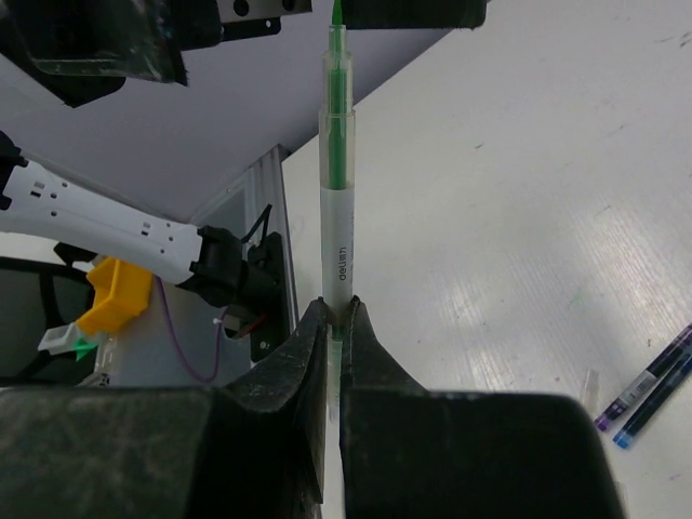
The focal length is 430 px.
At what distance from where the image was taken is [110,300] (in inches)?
32.13

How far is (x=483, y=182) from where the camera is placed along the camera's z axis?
48.5cm

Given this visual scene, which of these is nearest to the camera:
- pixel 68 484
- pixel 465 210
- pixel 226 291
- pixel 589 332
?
pixel 68 484

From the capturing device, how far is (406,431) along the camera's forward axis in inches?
1.29

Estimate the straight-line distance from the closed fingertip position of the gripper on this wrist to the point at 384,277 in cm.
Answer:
37.7

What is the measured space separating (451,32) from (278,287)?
0.449 metres

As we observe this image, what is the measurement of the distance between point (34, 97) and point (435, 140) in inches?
16.86

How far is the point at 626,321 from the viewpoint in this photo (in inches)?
13.73

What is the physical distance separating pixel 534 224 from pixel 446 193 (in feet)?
0.393

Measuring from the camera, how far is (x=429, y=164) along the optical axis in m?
0.547

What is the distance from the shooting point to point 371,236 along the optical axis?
1.847ft

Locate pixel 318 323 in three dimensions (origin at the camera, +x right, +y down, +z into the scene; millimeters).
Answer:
(-10, 19, 121)

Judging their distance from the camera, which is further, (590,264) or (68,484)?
(590,264)

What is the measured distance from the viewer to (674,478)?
0.297 metres

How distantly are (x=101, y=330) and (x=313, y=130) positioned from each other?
2.033 ft

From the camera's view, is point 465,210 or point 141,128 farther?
point 141,128

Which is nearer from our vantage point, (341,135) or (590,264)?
(341,135)

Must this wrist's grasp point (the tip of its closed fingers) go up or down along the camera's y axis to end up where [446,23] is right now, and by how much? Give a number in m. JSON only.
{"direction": "up", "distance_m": 0.091}

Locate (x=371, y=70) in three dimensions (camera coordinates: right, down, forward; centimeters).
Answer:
(2.8, -30.2, 68.7)

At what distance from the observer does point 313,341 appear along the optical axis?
106mm

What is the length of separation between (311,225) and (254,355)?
207mm

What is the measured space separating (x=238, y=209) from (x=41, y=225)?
39.5 centimetres

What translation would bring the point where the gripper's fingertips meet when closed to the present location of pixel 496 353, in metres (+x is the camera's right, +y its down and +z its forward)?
(0.141, 0.073, 0.256)

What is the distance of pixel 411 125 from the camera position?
595 millimetres

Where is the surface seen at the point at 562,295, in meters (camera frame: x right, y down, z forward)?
(0.190, 0.035, 0.387)

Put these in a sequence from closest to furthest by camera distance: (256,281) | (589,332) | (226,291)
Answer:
(589,332), (226,291), (256,281)

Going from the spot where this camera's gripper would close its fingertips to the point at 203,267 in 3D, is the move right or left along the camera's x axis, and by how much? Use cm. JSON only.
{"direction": "left", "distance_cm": 17.7}
